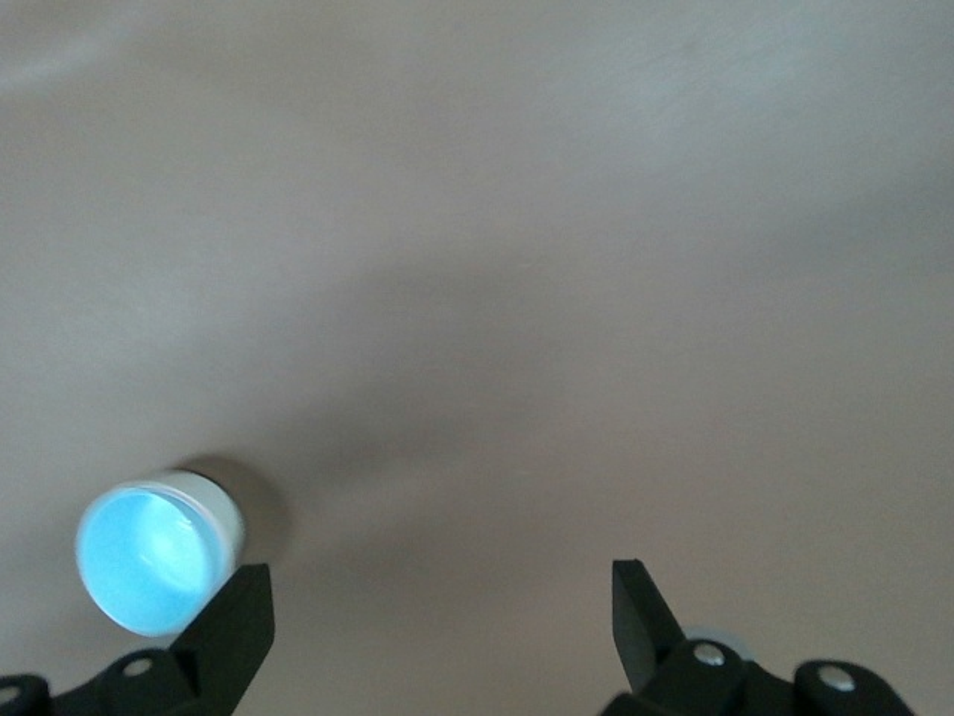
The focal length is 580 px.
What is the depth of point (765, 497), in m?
0.471
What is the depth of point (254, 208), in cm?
44.1
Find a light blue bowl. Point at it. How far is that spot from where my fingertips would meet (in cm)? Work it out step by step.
Where the fingertips would meet: pixel (442, 570), depth ≈ 16.4 cm
Light blue bowl: pixel (154, 560), depth ≈ 48.2 cm
Ahead = object depth − fingertip depth = 48.2 − 16.4 = 31.8 cm
Right of the fingertips ≈ -26.5 cm
Down from the fingertips ≈ 10.9 cm
Straight-line distance = √(ahead² + right² + down²) = √(31.8² + (-26.5)² + 10.9²) = 42.8 cm
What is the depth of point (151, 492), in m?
0.443
